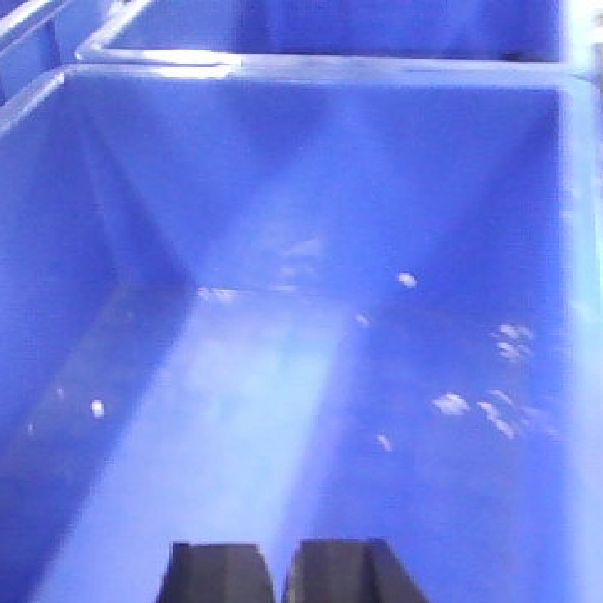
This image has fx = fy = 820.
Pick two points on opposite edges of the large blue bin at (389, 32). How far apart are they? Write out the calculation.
Physical size: about 34.0 cm
Opposite edges: (105, 25), (590, 37)
Size in the image = sqrt((590 - 105)^2 + (37 - 25)^2) = 485 px
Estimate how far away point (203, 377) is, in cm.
56.7
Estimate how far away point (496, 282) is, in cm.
57.1
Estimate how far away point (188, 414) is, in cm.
54.1
